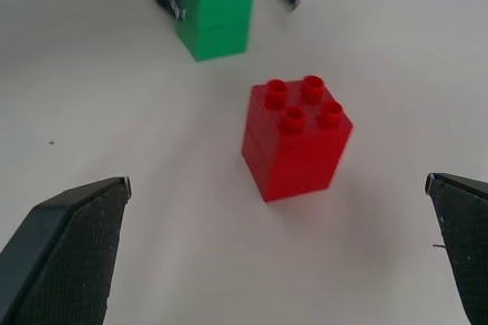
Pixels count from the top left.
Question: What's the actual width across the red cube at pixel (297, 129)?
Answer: 4.7 centimeters

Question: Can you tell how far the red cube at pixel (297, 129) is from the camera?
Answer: 15.9 centimeters

